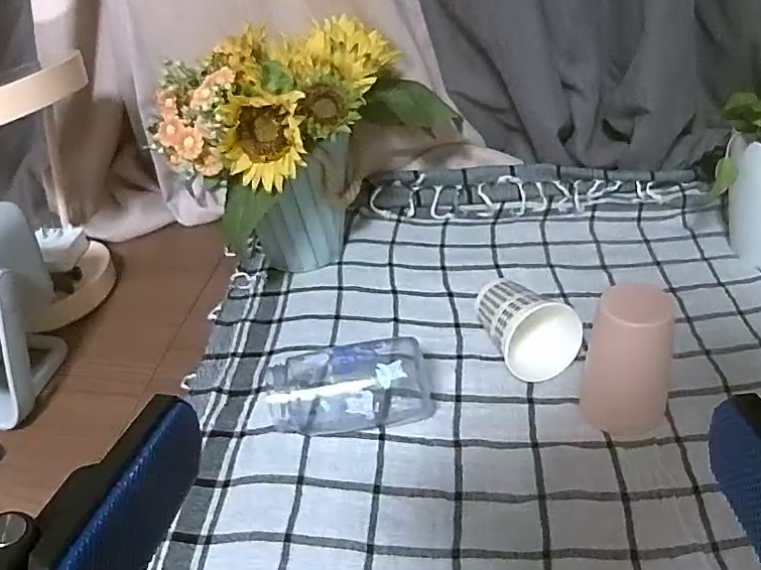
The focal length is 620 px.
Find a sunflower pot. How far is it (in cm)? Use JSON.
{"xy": [301, 233], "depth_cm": 66.9}
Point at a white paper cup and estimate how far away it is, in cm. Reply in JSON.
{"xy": [537, 332], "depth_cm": 51.4}
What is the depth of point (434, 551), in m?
0.37
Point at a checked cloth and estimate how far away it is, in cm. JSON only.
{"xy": [492, 569], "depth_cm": 35.6}
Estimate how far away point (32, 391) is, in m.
0.47
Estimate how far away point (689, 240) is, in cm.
71.3
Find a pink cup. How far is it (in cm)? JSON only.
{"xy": [626, 360], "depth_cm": 43.0}
